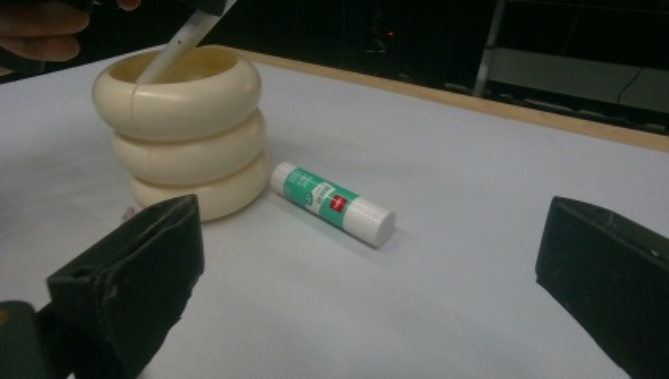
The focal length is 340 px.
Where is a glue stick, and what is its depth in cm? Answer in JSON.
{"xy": [360, 217], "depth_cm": 21.9}
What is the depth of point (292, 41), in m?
1.616
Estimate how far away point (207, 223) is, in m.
0.244
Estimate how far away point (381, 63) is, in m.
1.981
